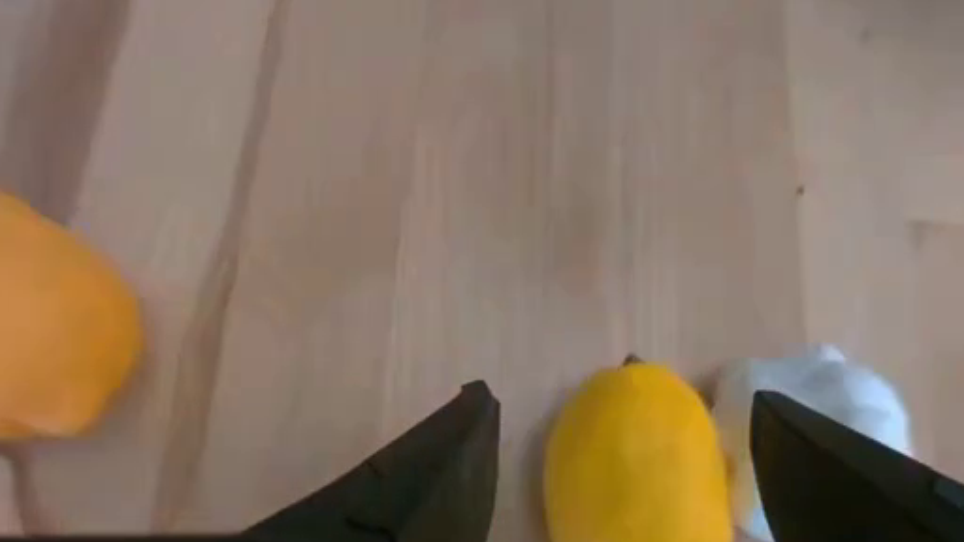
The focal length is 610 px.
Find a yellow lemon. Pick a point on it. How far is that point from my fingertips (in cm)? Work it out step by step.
Where the fingertips would meet: pixel (633, 412), depth ~ 10.9 cm
Yellow lemon: pixel (633, 463), depth ~ 15.0 cm
Forward = object depth - fingertip depth = 15.0 - 10.9 = 4.1 cm
Right of the fingertips ~ 0.4 cm
Down from the fingertips ~ 2.0 cm
Distance = sqrt(forward**2 + right**2 + down**2) = sqrt(4.1**2 + 0.4**2 + 2.0**2) = 4.6 cm
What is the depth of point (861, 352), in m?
0.216
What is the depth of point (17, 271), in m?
0.134
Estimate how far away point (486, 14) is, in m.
0.224
